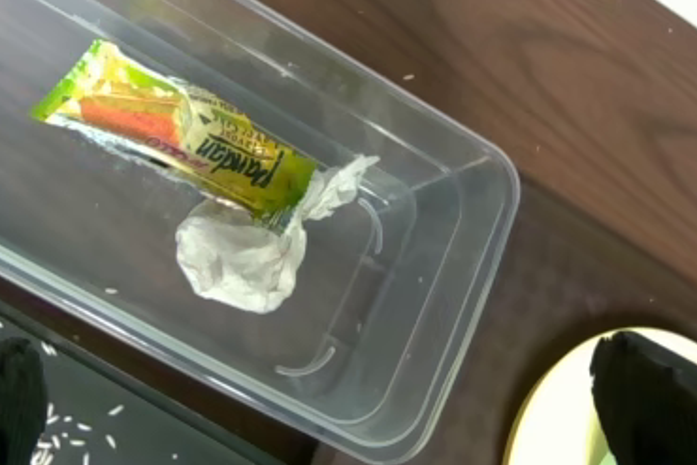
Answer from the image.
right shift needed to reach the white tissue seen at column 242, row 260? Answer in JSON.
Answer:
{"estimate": false}
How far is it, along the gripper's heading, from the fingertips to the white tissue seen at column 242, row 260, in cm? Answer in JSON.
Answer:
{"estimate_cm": 16}
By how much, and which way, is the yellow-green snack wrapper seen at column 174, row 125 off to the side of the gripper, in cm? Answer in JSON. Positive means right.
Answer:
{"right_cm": -7}
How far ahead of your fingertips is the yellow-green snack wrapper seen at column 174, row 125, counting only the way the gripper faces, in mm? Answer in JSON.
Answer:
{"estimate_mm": 204}
